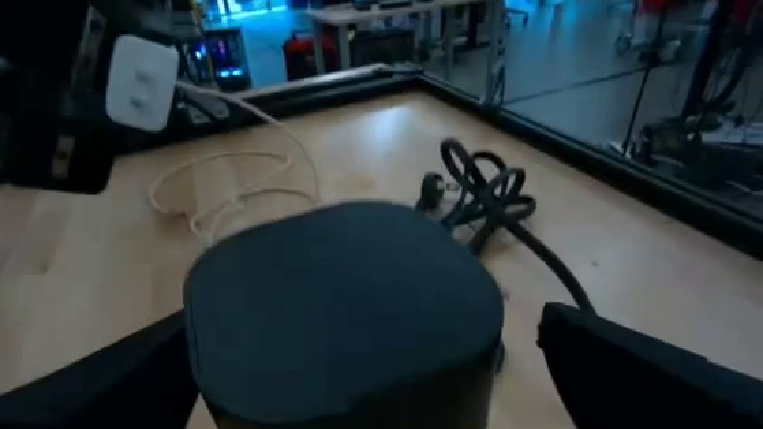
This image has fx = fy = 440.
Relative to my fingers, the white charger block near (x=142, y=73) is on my left.
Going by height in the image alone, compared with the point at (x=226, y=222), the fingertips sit lower.
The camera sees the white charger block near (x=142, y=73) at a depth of 0.20 m.
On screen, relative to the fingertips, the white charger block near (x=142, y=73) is higher.
